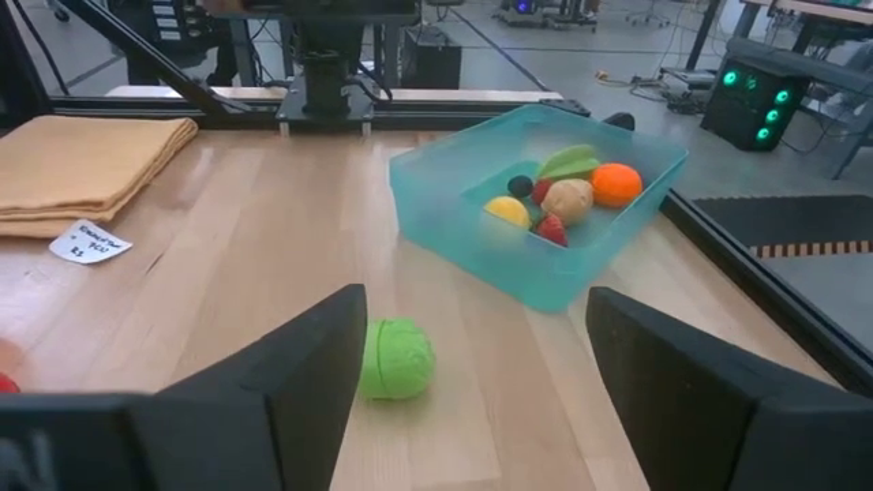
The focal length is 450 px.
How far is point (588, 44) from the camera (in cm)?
438.3
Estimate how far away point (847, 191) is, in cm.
233.4
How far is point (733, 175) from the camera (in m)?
2.42
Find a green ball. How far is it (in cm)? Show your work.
Pixel: (397, 358)
Edges: (396, 318), (396, 400)
Size in pixels = 400 − 318 = 82 px
True size ≈ 4.7 cm
Depth = focal length × true size / size in pixels = 450 × 4.7 / 82 = 25.8 cm
